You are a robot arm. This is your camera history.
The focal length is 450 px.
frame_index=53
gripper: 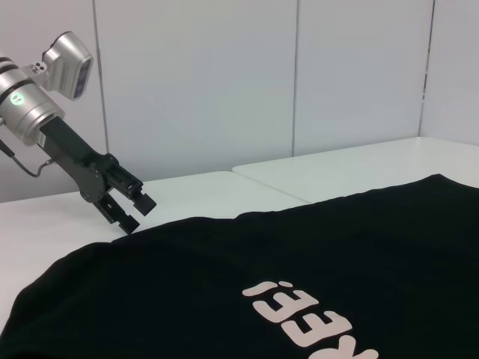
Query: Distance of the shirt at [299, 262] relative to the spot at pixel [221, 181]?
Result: 35.1 centimetres.
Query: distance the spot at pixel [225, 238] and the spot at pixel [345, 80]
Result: 64.9 centimetres.
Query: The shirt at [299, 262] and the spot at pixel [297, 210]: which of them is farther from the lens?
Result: The spot at pixel [297, 210].
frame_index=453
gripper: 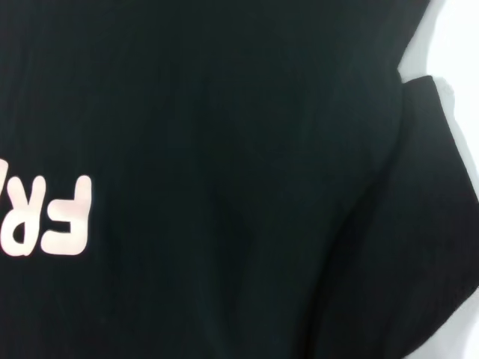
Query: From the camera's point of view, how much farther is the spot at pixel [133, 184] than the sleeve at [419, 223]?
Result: 6.7 centimetres.
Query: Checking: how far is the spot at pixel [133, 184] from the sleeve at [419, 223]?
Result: 15.4 centimetres.
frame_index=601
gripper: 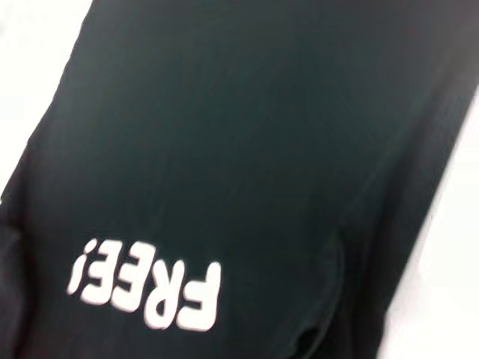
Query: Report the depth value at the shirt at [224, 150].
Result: 38.3 centimetres.
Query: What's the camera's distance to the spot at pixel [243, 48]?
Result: 42.4 centimetres.
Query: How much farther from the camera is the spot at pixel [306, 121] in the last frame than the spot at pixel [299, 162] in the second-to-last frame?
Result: 12.1 centimetres.
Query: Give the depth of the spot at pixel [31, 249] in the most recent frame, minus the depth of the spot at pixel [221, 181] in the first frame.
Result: -33.2 centimetres.
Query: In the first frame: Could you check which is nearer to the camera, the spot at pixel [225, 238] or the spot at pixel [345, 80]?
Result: The spot at pixel [225, 238].
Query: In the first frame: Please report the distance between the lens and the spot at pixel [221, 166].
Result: 95.6 centimetres.
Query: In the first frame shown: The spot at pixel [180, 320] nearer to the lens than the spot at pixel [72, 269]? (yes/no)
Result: Yes.
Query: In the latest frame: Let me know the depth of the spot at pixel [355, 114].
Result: 32.2 centimetres.
